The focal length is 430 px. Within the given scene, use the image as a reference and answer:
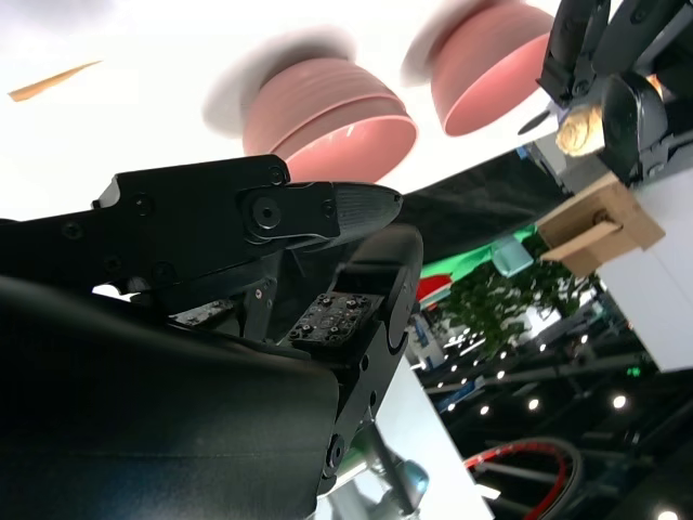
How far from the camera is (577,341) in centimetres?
455.6

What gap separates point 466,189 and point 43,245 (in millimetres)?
1034

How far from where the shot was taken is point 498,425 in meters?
4.94

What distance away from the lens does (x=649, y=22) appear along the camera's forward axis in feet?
0.61

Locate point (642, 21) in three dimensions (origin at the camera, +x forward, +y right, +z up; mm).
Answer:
(187, 130, 107)

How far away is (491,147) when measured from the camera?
2.462ft

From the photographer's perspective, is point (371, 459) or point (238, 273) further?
point (371, 459)

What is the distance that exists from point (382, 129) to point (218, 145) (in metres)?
0.13

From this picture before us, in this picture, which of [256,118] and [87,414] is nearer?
[87,414]

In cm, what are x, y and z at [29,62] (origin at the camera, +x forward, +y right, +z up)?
(18.9, -14.3, 9.0)

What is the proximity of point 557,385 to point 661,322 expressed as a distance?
7.955ft

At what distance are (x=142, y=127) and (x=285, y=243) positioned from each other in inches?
8.53

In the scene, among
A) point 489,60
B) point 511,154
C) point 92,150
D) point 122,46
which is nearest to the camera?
point 122,46

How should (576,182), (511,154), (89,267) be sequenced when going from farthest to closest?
(576,182), (511,154), (89,267)

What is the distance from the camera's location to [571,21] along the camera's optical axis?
0.672ft

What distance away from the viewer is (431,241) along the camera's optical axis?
101.6 centimetres

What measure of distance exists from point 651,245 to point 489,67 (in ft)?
7.06

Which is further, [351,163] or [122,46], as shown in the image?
[351,163]

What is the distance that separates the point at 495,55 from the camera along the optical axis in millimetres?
322

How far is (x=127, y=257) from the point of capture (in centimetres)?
7.6

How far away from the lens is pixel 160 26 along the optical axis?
0.21 metres

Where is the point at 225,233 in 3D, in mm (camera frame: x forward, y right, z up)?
(87, -25, 6)

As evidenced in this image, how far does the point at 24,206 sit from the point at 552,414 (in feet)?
17.24
